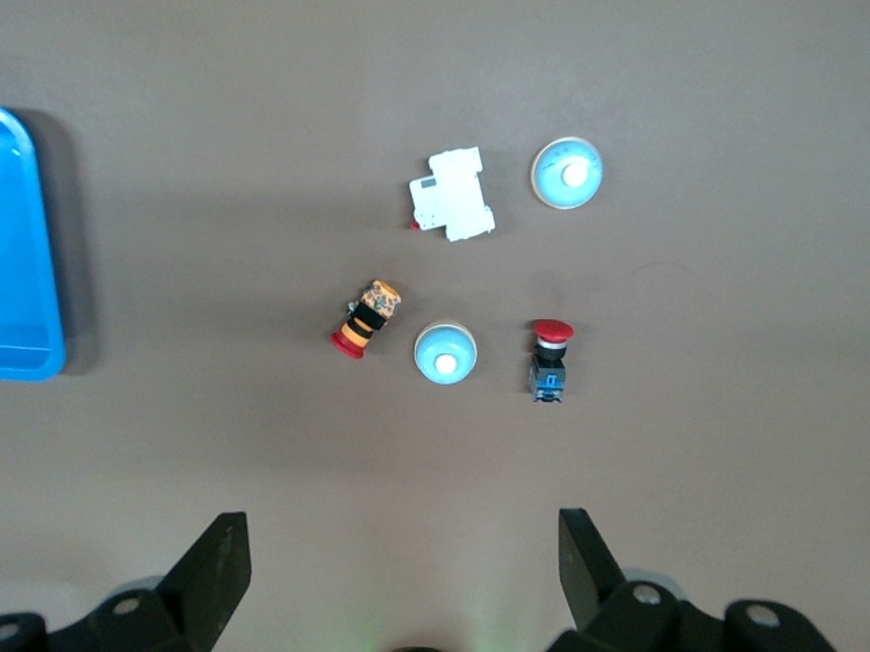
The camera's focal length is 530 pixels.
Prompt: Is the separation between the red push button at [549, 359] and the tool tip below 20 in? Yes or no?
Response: yes

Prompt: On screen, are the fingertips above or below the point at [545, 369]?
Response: below

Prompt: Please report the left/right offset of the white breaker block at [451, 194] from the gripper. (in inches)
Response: right by 1.0 in

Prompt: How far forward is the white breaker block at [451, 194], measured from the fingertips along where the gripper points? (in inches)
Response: about 12.7 in

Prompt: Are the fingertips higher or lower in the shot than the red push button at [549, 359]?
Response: lower

